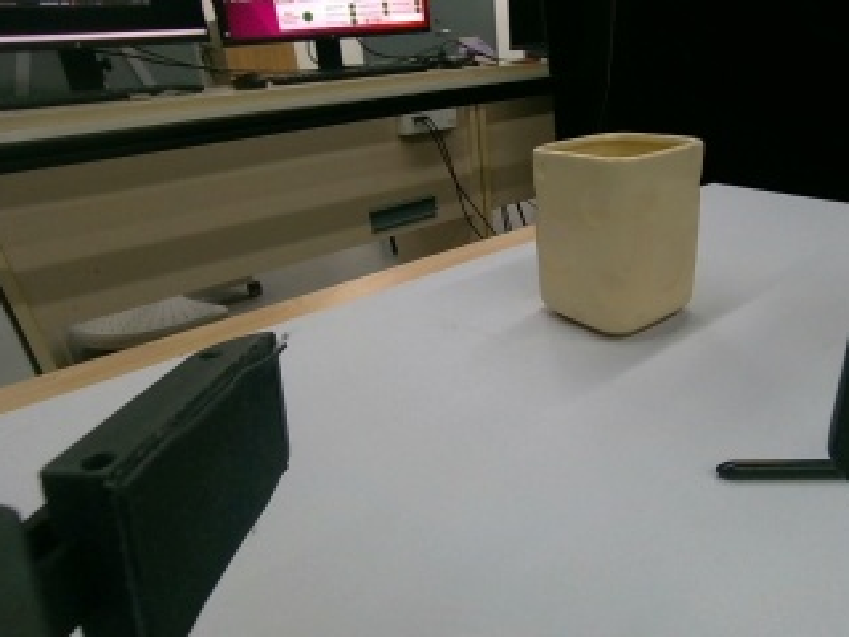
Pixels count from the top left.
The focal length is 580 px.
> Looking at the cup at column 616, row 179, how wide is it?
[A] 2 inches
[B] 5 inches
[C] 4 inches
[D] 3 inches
[C] 4 inches
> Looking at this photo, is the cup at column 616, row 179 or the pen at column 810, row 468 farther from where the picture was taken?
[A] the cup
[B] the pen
[A] the cup
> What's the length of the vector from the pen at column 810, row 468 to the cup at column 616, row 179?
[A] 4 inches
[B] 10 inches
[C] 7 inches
[C] 7 inches
